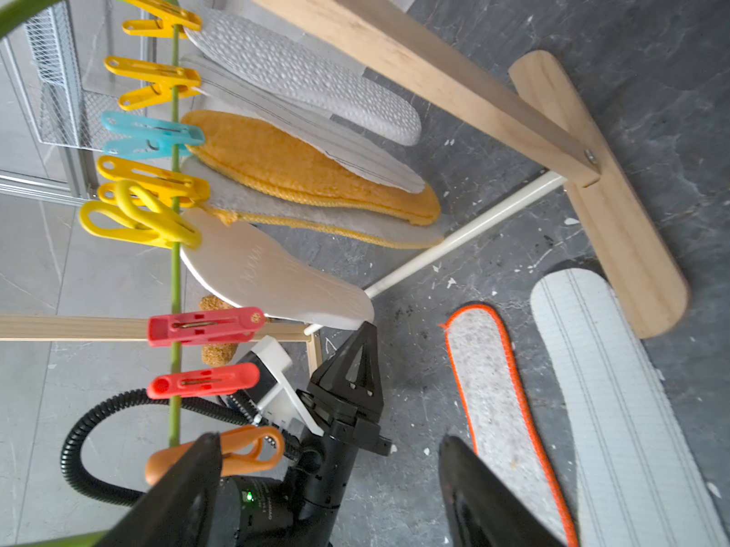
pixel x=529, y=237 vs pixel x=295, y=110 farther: pixel x=529, y=237
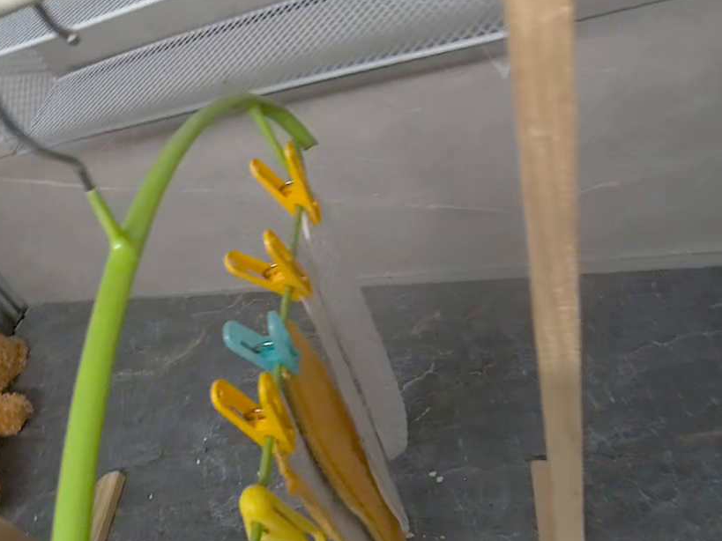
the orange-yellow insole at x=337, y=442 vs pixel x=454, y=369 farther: pixel x=454, y=369
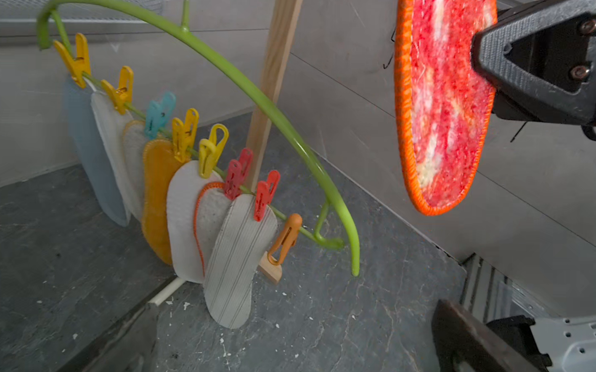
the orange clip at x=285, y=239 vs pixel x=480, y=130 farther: the orange clip at x=285, y=239
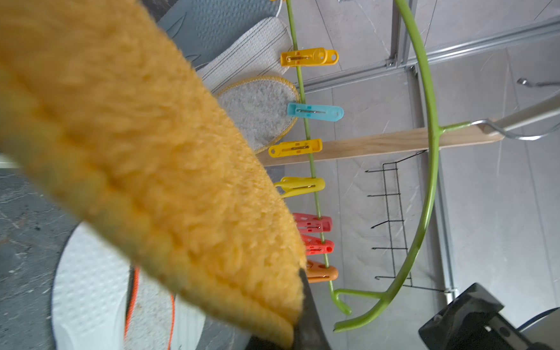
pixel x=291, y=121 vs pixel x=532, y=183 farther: pixel x=532, y=183
